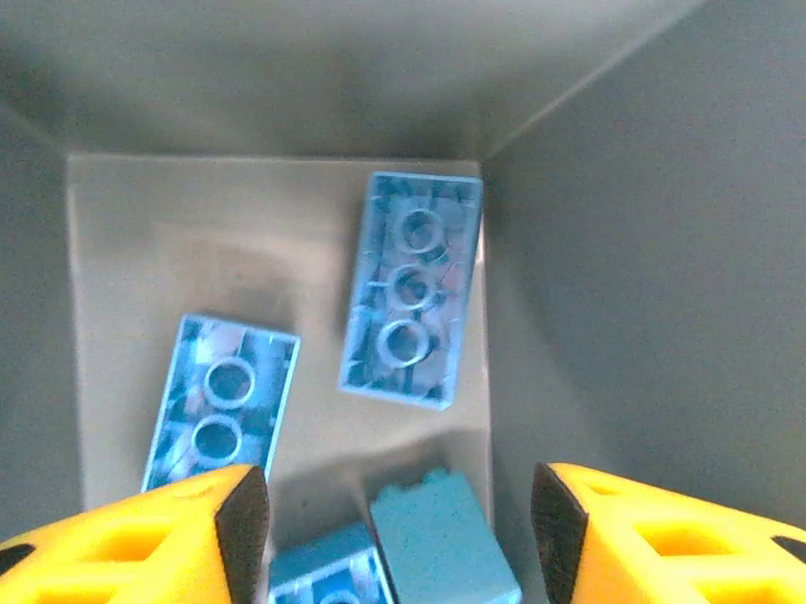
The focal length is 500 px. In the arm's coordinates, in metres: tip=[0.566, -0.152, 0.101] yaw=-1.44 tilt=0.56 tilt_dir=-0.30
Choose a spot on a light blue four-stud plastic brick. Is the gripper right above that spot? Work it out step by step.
Light blue four-stud plastic brick: at (443, 556)
Where the gripper would land: (343, 422)
Offset right in the image ≈ 0.023 m
Offset up in the image ≈ -0.032 m
Image right, in the arm's axes = (cos(yaw), sin(yaw)) = (cos(-1.44), sin(-1.44)) = (0.130, -0.991)
Image up, in the arm's axes = (-sin(yaw), cos(yaw)) = (0.991, 0.130)
Move = offset right × image right + offset up × image up = 0.023 × (0.130, -0.991) + (-0.032) × (0.991, 0.130) = (-0.029, -0.027) m
New position = tip + move = (0.566, -0.152) + (-0.029, -0.027) = (0.537, -0.179) m
Length of the move = √((-0.029)² + (-0.027)²) = 0.040 m
Lined up (within 0.02 m)? 0.040 ≥ 0.02, so no
